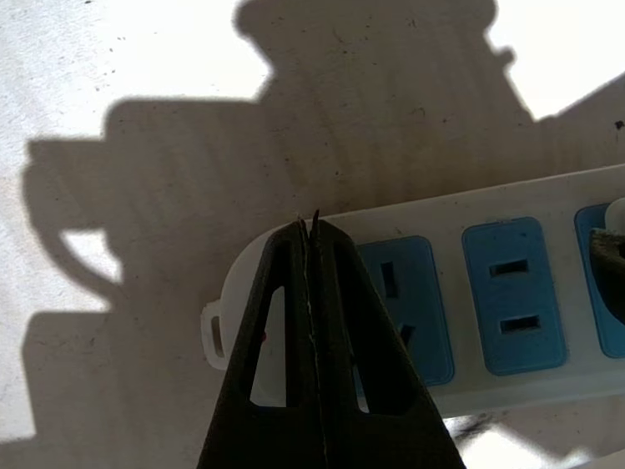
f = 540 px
Depth of point (33, 368) from the viewer?
A. 15.2 cm
B. 52.9 cm
C. 28.3 cm
D. 98.8 cm
A. 15.2 cm
Which is nearest the camera out of point (120, 11) and point (610, 96)?
A. point (610, 96)
B. point (120, 11)
B. point (120, 11)
What is the distance between the camera and point (119, 20)?
A. 14.5 cm
B. 26.6 cm
A. 14.5 cm
Tell me the distance from the camera to point (583, 4).
A. 16.5 cm
B. 34.0 cm
A. 16.5 cm
In this picture, how far from the camera is point (138, 253)?
A. 15.3 cm
B. 9.9 cm
A. 15.3 cm
